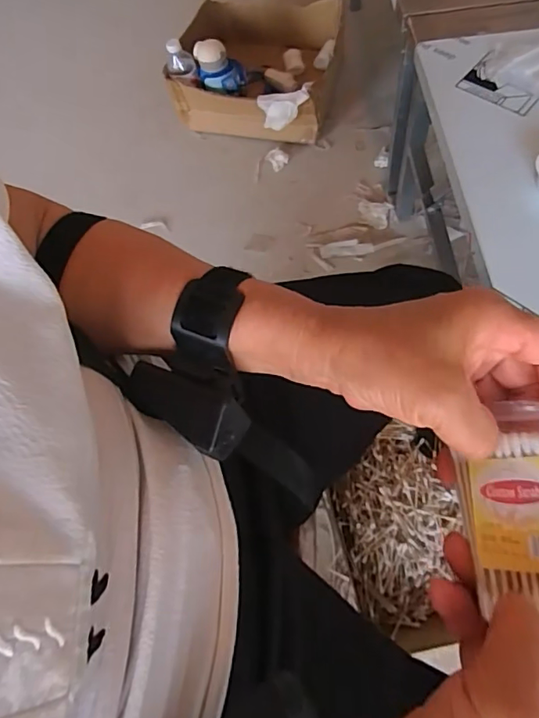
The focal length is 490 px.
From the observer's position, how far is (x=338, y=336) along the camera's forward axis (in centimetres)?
24.0

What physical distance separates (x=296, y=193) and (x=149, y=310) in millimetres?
885

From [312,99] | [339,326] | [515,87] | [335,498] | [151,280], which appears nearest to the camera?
[339,326]

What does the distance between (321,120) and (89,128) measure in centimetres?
87.8

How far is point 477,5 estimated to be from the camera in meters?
0.604

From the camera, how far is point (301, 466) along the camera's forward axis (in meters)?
0.397

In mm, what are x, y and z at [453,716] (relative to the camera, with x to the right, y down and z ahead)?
(60, 107, 199)

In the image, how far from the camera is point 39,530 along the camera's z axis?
0.185m

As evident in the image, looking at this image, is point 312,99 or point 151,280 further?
point 312,99

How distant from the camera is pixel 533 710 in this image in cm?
19.4

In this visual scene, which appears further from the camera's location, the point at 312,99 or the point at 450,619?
the point at 312,99

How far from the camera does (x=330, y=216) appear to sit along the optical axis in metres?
1.074

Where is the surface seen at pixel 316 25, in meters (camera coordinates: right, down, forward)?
(0.122, -0.858, 1.070)

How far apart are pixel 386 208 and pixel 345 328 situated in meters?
0.861

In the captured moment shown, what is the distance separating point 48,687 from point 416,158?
84.6 cm

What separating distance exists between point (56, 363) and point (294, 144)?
1048 mm

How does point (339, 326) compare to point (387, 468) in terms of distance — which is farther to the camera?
point (387, 468)

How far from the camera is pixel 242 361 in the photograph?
0.943ft

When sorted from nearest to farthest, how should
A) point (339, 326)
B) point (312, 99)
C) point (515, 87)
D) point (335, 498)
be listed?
1. point (339, 326)
2. point (515, 87)
3. point (335, 498)
4. point (312, 99)

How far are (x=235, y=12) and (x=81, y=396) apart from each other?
4.239 ft

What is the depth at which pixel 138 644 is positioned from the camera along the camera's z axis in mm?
259

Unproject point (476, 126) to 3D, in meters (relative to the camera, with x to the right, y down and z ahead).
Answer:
(0.252, -0.288, 0.543)

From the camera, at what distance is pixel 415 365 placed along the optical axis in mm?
224
